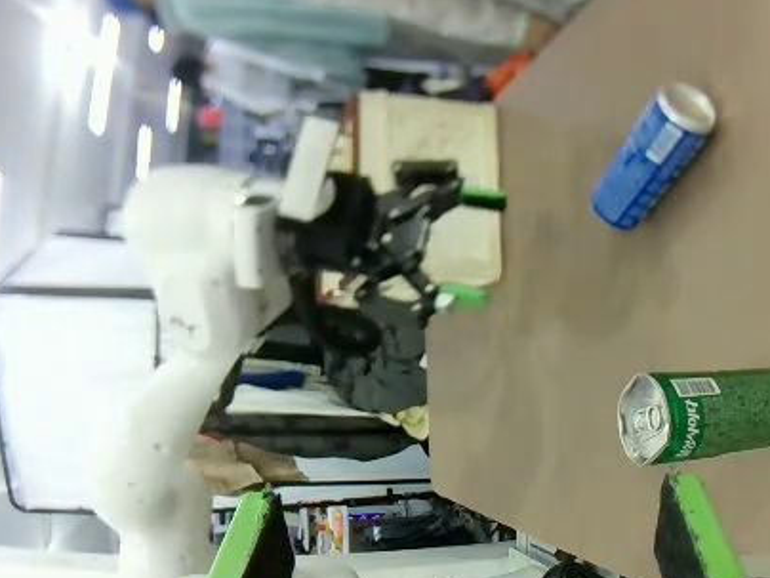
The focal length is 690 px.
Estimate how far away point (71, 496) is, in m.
2.029
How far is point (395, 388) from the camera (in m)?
1.876
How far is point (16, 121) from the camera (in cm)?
275.0
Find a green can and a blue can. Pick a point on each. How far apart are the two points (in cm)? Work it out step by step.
Green can: pixel (673, 416), depth ≈ 35.1 cm
Blue can: pixel (666, 140), depth ≈ 50.0 cm
Offset across the image ≈ 18.4 cm
Depth offset = 50.0 - 35.1 = 14.9 cm
Straight-line distance = √(offset across the image² + depth offset²) = √(18.4² + 14.9²) = 23.7 cm
